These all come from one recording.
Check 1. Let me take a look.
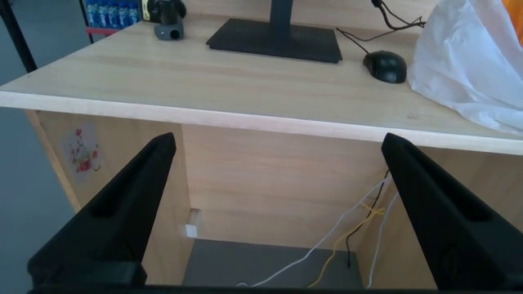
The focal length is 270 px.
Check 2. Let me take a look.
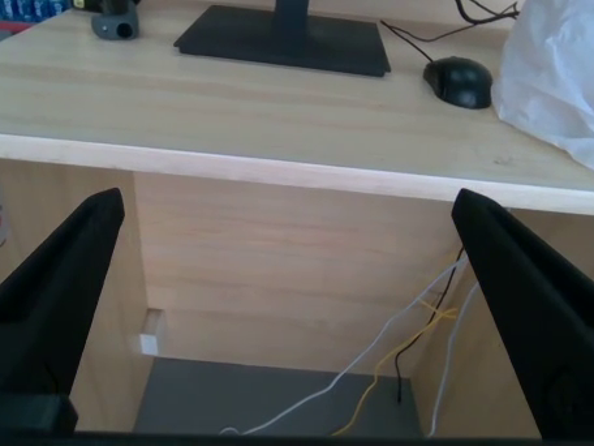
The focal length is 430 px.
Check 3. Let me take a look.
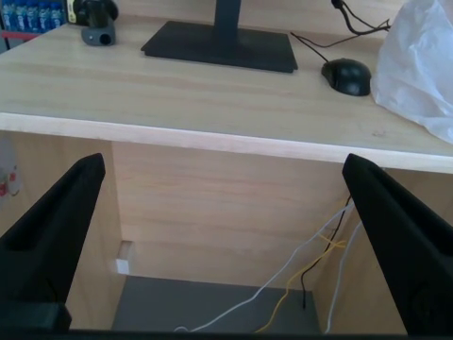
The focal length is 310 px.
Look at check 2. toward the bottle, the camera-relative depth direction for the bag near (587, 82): farther
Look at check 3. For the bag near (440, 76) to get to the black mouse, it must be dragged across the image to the left.
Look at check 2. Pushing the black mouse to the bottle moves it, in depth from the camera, farther
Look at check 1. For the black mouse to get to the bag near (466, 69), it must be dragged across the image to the right.
